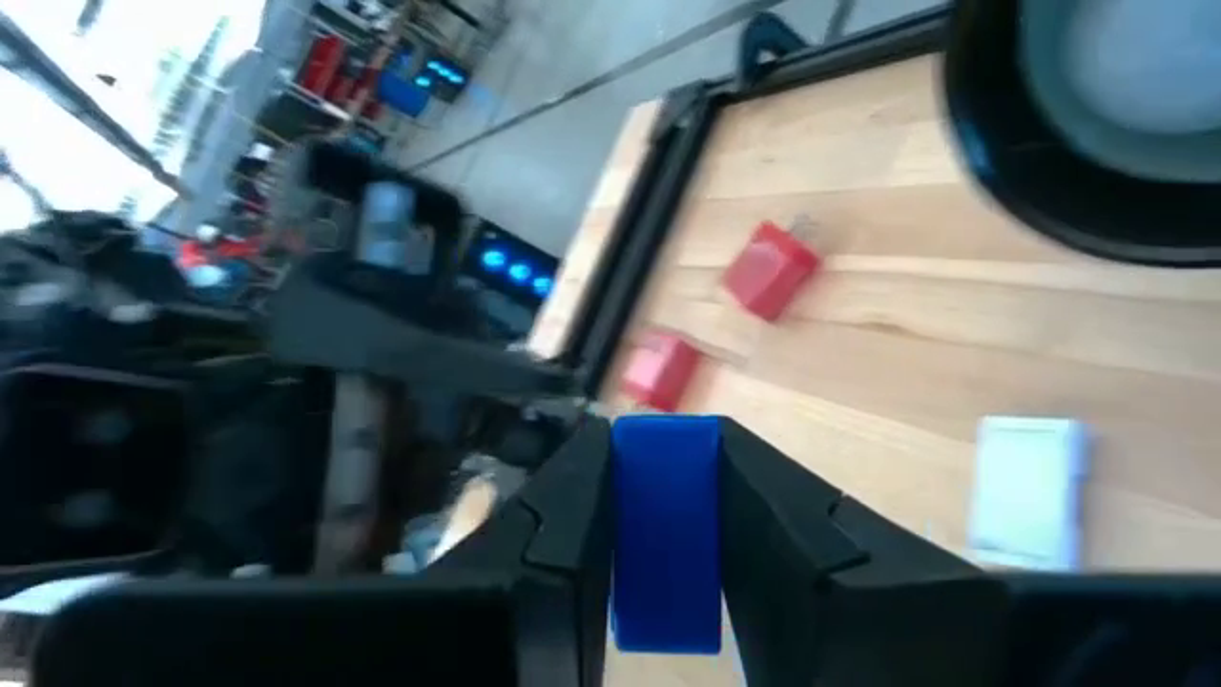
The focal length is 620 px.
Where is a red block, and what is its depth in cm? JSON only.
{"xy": [662, 361], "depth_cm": 47.3}
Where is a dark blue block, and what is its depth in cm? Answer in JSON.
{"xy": [668, 445], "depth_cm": 9.2}
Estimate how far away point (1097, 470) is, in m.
0.250
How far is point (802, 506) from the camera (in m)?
0.072
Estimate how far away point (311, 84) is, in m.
4.856
